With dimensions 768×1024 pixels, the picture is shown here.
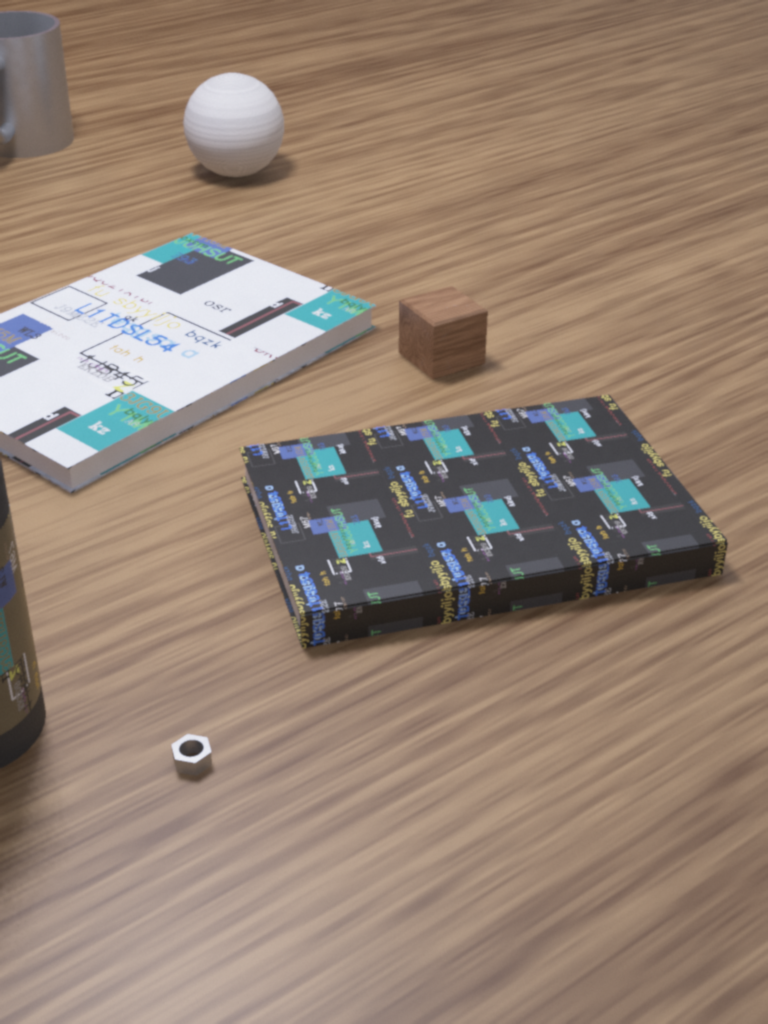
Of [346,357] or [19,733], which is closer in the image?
[19,733]

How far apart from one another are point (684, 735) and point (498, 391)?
25.6 cm

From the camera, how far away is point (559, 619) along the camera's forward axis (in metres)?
0.575

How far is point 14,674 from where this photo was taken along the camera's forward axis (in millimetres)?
492

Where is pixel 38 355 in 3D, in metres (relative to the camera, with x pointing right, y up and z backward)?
(-0.177, 0.080, -0.725)

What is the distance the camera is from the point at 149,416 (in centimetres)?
67.6

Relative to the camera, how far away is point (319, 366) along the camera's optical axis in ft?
2.446

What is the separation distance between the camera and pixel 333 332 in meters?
0.756

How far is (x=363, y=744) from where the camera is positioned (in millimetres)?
516

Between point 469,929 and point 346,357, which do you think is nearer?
point 469,929

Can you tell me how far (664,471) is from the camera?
0.633 m

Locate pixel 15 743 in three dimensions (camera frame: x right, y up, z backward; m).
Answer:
(-0.131, -0.082, -0.505)

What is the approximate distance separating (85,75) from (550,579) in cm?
73.9

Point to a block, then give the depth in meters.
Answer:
(442, 332), 0.720 meters

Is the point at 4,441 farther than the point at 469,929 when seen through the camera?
Yes

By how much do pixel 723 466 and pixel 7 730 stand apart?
353 mm

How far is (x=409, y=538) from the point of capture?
591mm

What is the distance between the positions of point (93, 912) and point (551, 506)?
0.862 ft
